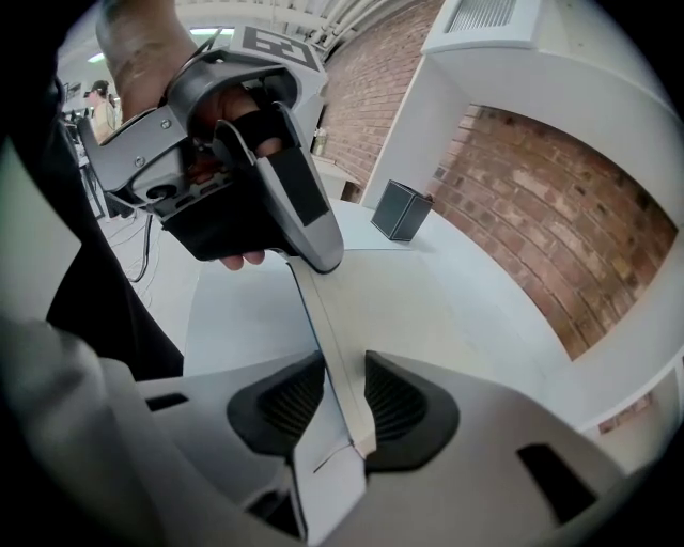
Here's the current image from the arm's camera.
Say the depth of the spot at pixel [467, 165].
about 0.435 m
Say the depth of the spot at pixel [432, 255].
about 0.401 m
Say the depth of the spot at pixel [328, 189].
about 0.984 m
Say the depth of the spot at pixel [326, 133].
about 1.548 m
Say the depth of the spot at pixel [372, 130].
about 0.878 m
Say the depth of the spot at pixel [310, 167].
about 0.094 m
